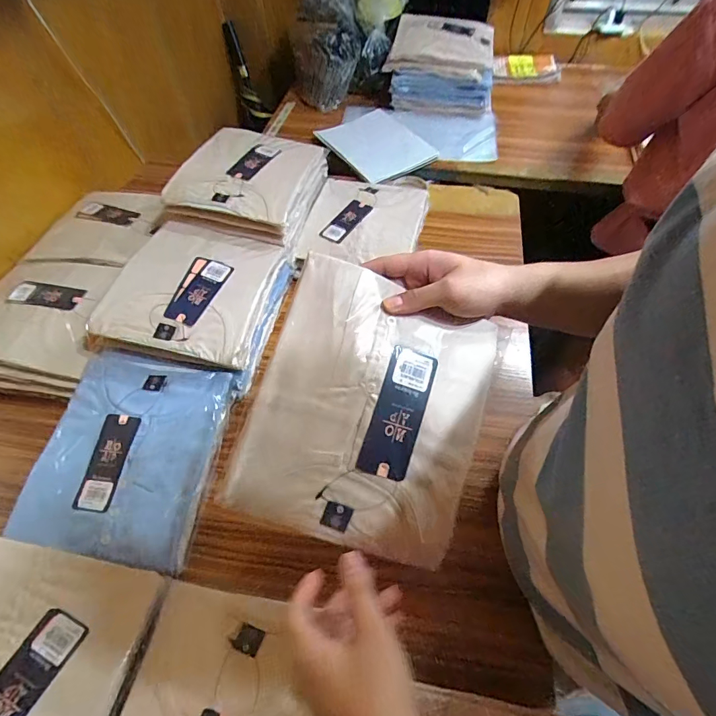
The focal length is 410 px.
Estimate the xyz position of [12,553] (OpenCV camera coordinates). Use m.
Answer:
(-0.368, 0.208, 0.440)

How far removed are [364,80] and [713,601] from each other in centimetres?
130.5

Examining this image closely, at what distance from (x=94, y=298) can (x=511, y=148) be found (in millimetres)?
988

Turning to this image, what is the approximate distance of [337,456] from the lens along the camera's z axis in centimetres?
37.7

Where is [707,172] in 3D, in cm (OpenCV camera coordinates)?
(23.2, -12.4, 27.4)

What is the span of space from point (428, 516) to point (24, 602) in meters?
0.412

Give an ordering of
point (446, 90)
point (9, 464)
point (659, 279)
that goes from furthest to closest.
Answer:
1. point (446, 90)
2. point (9, 464)
3. point (659, 279)

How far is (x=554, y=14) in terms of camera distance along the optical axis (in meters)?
1.206

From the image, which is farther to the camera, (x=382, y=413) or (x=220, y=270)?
(x=220, y=270)

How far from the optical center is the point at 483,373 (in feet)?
1.332

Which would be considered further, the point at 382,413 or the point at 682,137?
the point at 682,137

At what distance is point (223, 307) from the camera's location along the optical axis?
0.592 metres

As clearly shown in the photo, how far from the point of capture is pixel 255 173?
713 mm

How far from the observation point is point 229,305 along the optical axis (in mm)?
598

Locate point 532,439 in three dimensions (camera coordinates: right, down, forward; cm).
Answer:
(18.1, 8.5, 43.0)

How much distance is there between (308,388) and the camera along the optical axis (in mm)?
380

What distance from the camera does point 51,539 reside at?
1.561 feet

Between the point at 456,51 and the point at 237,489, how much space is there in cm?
117.1

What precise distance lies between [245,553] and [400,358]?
0.333 m

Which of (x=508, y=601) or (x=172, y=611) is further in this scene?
(x=508, y=601)

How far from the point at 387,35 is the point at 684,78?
2.618 ft

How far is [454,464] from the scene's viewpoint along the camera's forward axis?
0.390 meters

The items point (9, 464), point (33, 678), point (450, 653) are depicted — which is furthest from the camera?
point (9, 464)
